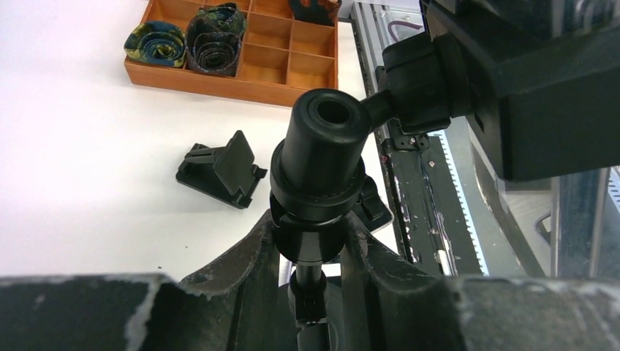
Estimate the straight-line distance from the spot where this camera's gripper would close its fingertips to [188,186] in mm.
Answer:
368

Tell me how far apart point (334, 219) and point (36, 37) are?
68.7 cm

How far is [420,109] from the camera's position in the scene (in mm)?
111

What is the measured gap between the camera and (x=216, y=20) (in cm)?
53.7

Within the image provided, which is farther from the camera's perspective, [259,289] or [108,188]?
[108,188]

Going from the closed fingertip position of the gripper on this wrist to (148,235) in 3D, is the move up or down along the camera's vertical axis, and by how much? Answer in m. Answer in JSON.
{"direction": "down", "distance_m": 0.061}

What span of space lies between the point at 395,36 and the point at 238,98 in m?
0.41

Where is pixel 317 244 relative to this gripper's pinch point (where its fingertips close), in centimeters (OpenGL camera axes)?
(0.3, -0.7, 3.3)

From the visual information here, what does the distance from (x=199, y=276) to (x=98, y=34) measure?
665mm

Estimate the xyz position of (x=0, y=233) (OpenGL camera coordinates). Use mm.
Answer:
(-397, -72, -396)

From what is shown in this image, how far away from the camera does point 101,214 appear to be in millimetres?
429

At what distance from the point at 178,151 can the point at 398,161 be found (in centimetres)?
37.1

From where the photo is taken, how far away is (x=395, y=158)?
570 millimetres

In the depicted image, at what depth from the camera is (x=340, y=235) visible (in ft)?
0.39

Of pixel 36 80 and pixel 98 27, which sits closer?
pixel 36 80

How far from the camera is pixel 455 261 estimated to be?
500 millimetres

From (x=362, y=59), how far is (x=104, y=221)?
558 millimetres

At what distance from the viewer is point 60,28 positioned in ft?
1.81

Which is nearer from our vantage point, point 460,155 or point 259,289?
point 259,289

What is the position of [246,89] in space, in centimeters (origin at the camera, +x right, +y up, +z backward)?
(-11.7, 14.7, -53.5)

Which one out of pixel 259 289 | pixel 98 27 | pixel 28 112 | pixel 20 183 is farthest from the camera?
pixel 98 27

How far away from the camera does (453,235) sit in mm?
520

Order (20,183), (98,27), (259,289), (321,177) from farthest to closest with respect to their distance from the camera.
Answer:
1. (98,27)
2. (20,183)
3. (321,177)
4. (259,289)

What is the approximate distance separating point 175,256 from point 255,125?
0.799 ft

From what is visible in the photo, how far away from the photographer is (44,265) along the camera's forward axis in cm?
38.9

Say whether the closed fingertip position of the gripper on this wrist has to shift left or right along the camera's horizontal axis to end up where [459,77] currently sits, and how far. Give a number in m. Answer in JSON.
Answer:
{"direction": "right", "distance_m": 0.048}

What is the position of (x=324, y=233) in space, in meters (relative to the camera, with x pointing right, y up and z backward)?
(0.003, -0.020, -0.113)
